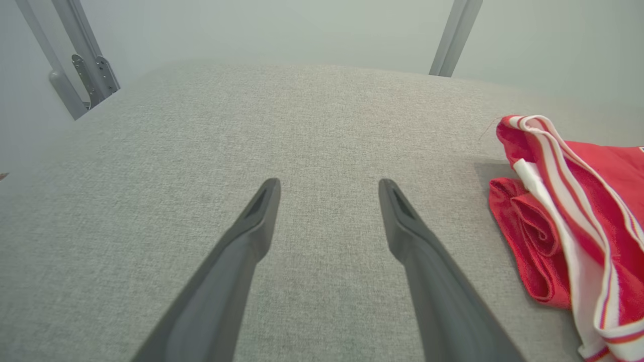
camera depth of the point at (106,183) = 19 cm
the point at (443,124) distance from viewpoint = 28 cm
depth to the point at (118,175) = 20 cm
